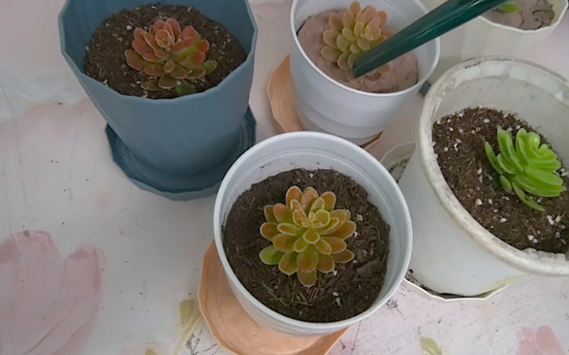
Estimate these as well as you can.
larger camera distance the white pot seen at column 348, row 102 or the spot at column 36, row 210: The spot at column 36, row 210
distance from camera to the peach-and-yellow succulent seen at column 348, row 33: 34.3 cm
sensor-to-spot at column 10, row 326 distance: 33.7 cm
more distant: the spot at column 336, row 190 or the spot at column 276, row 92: The spot at column 276, row 92
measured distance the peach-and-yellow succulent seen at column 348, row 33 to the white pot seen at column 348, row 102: 5.7 cm
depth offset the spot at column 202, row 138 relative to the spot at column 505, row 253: 10.1 cm
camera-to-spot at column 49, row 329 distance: 33.7 cm
